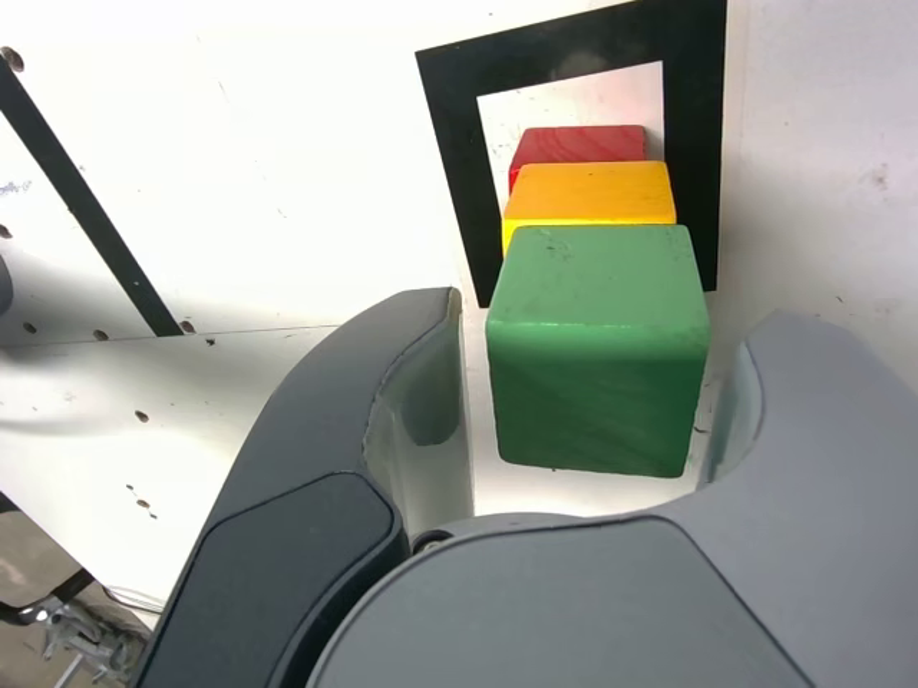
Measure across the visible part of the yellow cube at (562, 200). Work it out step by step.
True size ≈ 4.3 cm
Opposite edges: (505, 211), (669, 182)
Size in the image = sqrt((669 - 505)^2 + (211 - 182)^2) = 167 px
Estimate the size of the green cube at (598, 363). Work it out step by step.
True size ≈ 5.2 cm
Opposite edges: (598, 227), (598, 470)
Size in the image = 470 - 227 = 243 px
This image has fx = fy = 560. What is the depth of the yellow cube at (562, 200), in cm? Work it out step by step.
Depth = focal length * true size / size in the image = 560 * 4.3 / 167 = 14.4 cm
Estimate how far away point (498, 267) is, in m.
0.236
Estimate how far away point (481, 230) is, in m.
0.227
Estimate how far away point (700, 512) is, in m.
0.060
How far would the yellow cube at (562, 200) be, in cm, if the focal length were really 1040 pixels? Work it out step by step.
Depth = focal length * true size / size in the image = 1040 * 4.3 / 167 = 26.8 cm
